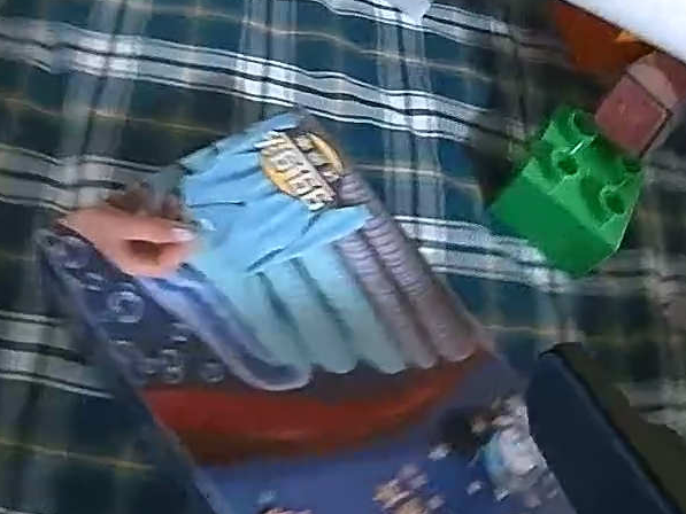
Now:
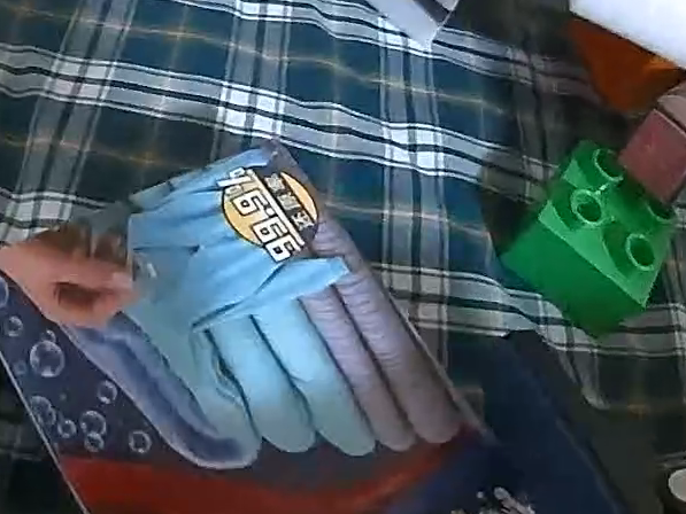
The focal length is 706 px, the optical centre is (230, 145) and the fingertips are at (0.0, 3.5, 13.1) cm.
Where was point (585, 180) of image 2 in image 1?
[563, 139]
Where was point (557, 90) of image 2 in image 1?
[536, 58]
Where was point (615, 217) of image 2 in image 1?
[590, 172]
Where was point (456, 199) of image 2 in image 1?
[449, 157]
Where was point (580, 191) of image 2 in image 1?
[559, 149]
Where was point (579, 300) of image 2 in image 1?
[560, 245]
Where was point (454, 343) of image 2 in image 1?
[452, 281]
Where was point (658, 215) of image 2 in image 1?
[629, 170]
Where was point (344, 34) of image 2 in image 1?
[343, 10]
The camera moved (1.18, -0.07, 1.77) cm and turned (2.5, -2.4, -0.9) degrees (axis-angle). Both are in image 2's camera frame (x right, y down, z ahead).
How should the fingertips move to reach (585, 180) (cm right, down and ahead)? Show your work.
Same point in image 1: (563, 139)
Lens distortion: too large to triangulate
Estimated depth ~ 14.3 cm
Right of the camera ~ 7.9 cm
Down from the camera ~ 0.8 cm
Offset = (right, down, depth) - fingertips = (7.9, 0.8, 14.3) - (0.0, 3.5, 13.1) = (7.9, -2.7, 1.2) cm
If I closed now, would that point be between the fingertips? no
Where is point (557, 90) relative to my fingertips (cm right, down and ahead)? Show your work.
Same point in image 1: (536, 58)
Lens distortion: too large to triangulate
Estimated depth ~ 18.4 cm
Right of the camera ~ 9.3 cm
Down from the camera ~ -1.6 cm
Offset = (right, down, depth) - fingertips = (9.3, -1.6, 18.4) - (0.0, 3.5, 13.1) = (9.3, -5.1, 5.3) cm
If I closed now, would that point be between the fingertips? no
